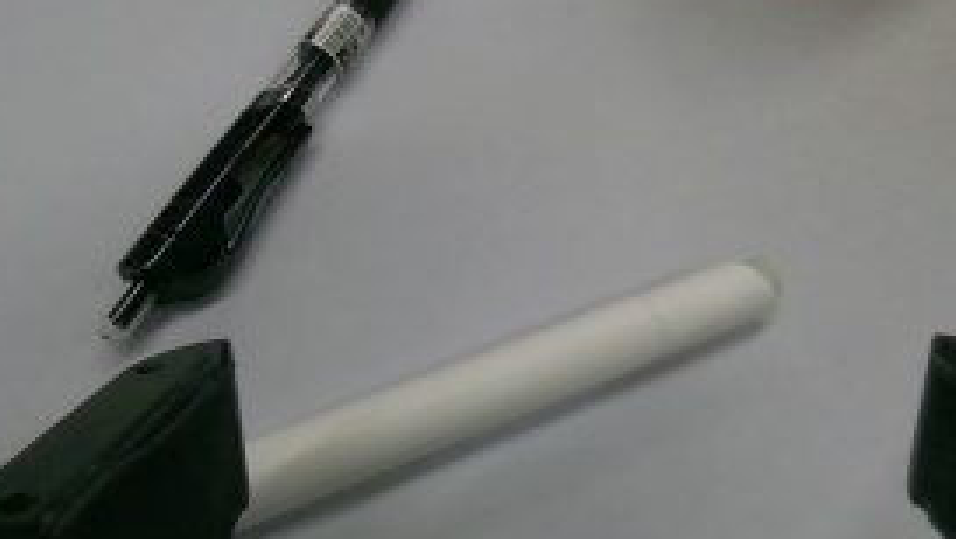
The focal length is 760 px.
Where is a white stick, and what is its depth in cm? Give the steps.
Location: (456, 404)
Opposite edges: (487, 351), (515, 419)
Apparent span = sqrt((515 - 487)**2 + (419 - 351)**2) = 74 px
True span ~ 1.3 cm
Distance = focal length * true span / apparent span = 760 * 1.3 / 74 = 13.4 cm
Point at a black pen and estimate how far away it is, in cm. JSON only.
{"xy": [173, 264], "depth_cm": 13.6}
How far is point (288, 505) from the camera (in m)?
0.121
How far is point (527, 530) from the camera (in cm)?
12.8
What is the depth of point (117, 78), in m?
0.171
